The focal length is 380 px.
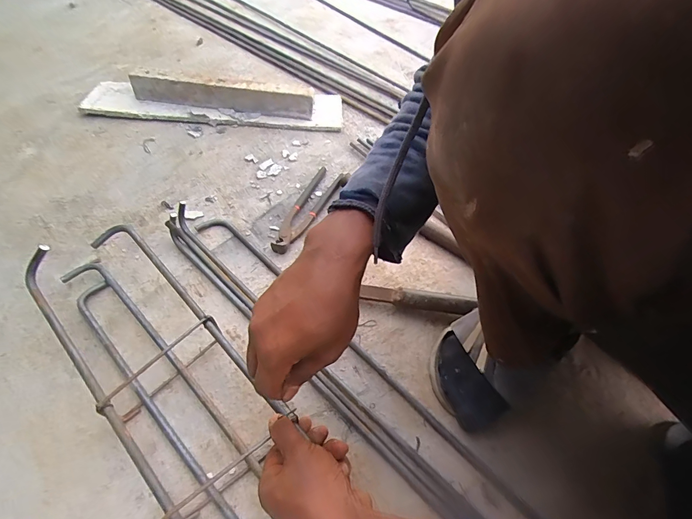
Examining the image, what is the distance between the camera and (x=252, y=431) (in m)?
0.441

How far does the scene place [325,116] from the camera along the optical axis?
86.2cm

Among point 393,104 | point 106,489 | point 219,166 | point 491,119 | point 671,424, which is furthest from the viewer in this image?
point 393,104

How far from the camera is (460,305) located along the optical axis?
1.796 ft

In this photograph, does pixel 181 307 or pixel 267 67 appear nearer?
pixel 181 307

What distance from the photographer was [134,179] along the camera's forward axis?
0.702m

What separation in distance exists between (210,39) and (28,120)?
580 millimetres

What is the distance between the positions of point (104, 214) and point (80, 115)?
348mm

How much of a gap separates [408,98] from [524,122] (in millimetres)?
260

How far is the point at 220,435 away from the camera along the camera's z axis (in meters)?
0.439

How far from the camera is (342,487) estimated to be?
30.7 cm

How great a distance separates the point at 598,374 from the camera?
0.531 metres

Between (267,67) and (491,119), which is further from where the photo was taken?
(267,67)

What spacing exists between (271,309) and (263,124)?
63.4 centimetres

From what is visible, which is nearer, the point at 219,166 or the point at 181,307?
the point at 181,307

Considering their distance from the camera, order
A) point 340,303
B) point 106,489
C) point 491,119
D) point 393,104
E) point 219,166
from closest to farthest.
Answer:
point 491,119 → point 340,303 → point 106,489 → point 219,166 → point 393,104

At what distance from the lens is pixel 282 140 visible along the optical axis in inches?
31.78

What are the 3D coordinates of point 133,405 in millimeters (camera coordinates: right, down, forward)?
(-251, 172, 447)

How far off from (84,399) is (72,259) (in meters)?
0.237

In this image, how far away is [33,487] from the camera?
1.298 feet

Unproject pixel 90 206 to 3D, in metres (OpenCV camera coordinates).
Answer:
(-0.435, -0.091, 0.646)

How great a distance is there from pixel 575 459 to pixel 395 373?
241 millimetres

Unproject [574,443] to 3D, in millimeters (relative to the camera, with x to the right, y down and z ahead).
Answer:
(288, 232, 479)
